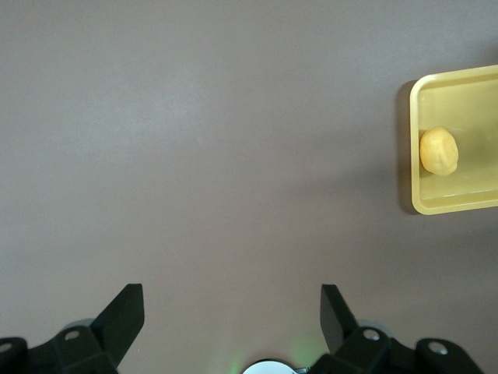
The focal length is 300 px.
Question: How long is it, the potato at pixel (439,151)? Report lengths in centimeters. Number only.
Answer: 8.7

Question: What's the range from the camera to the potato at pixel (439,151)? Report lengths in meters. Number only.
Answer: 0.531

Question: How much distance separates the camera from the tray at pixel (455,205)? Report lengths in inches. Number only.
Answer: 23.1

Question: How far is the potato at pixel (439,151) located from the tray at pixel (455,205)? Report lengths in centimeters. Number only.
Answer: 13.1

